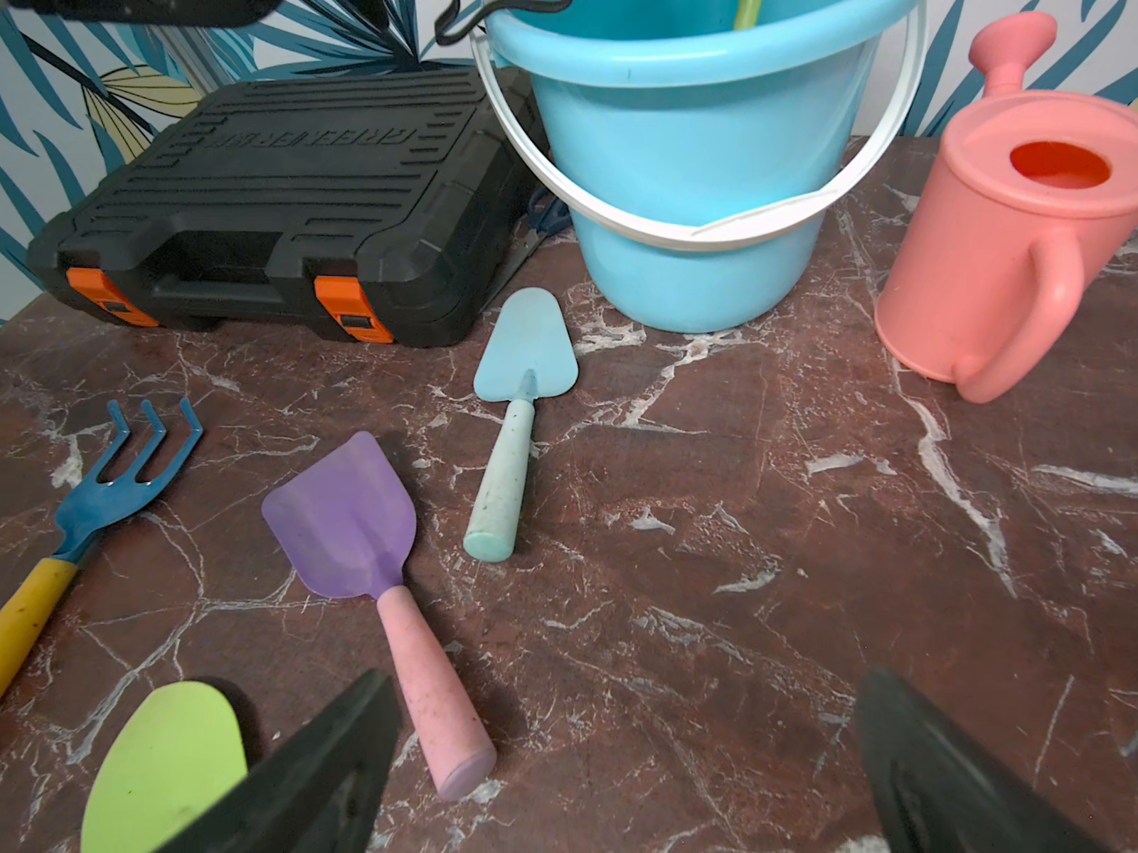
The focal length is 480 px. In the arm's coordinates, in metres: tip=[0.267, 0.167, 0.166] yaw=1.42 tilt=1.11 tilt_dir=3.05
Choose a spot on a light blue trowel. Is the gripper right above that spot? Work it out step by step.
Light blue trowel: at (523, 354)
Going straight down, the gripper lands at: (666, 756)
Error right in the picture ≈ -0.090 m
Error up in the picture ≈ 0.223 m
Picture right, in the arm's axes = (cos(yaw), sin(yaw)) = (cos(1.42), sin(1.42)) = (0.150, 0.989)
Picture up, in the arm's axes = (-sin(yaw), cos(yaw)) = (-0.989, 0.150)
Move = error right · picture right + error up · picture up = -0.090 · (0.150, 0.989) + 0.223 · (-0.989, 0.150) = (-0.234, -0.056) m
Target = tip + move = (0.267, 0.167) + (-0.234, -0.056) = (0.033, 0.111) m
Length of the move = √((-0.234)² + (-0.056)²) = 0.241 m
Lined up (within 0.02 m)? 0.241 ≥ 0.02, so no
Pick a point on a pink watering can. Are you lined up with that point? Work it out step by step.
Pink watering can: at (1018, 244)
Going straight down, the gripper lands at: (666, 756)
Error right in the picture ≈ 0.181 m
Error up in the picture ≈ 0.182 m
Picture right, in the arm's axes = (cos(yaw), sin(yaw)) = (cos(1.42), sin(1.42)) = (0.150, 0.989)
Picture up, in the arm's axes = (-sin(yaw), cos(yaw)) = (-0.989, 0.150)
Move = error right · picture right + error up · picture up = 0.181 · (0.150, 0.989) + 0.182 · (-0.989, 0.150) = (-0.153, 0.206) m
Target = tip + move = (0.267, 0.167) + (-0.153, 0.206) = (0.114, 0.373) m
Length of the move = √((-0.153)² + 0.206²) = 0.257 m
Lined up (within 0.02 m)? 0.257 ≥ 0.02, so no
